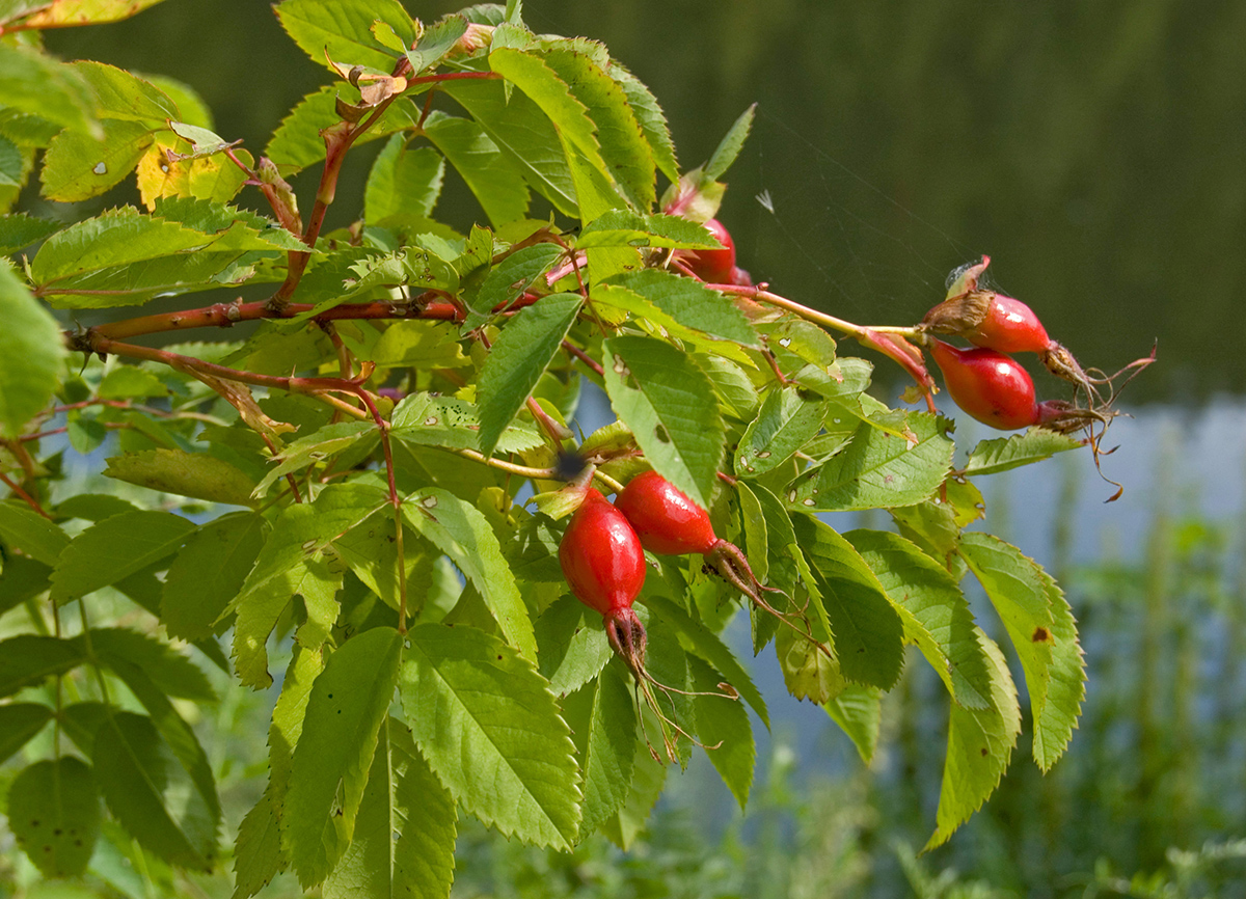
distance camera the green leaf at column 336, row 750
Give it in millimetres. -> 227 mm
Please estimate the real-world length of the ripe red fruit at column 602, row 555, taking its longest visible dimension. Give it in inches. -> 0.8 in
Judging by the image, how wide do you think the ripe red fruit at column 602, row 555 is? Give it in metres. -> 0.013 m
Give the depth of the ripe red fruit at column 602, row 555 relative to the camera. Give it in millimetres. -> 237 mm
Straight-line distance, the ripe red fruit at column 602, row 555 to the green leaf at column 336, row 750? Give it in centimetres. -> 5.1 cm
